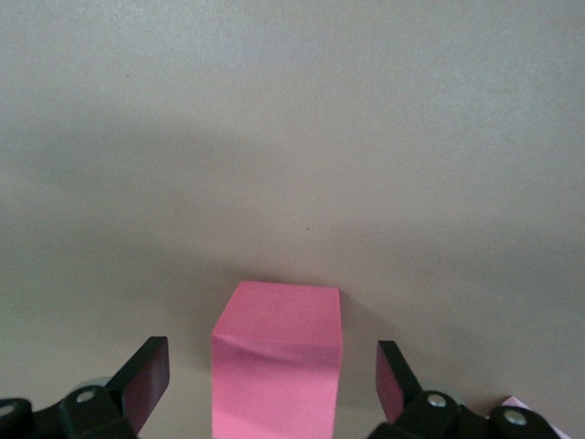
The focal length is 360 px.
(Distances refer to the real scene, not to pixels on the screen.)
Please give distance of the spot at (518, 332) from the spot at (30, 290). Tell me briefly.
I get 304mm.
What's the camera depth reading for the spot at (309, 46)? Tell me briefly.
Close to 175mm.
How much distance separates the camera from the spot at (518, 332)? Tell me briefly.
I'd say 207mm.
